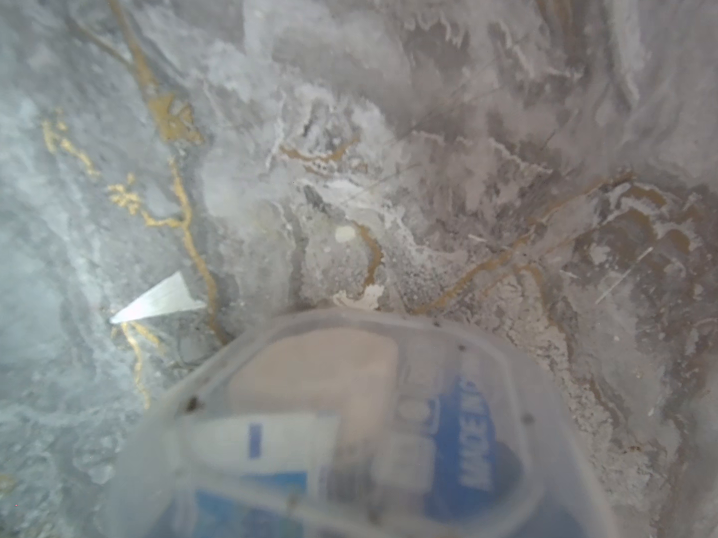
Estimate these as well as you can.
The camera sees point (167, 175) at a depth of 7.6 centimetres.
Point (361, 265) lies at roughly 9.4 centimetres from the camera.
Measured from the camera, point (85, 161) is 7.2 centimetres away.
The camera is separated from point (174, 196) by 7.8 centimetres.
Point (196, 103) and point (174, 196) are 2.0 centimetres apart.
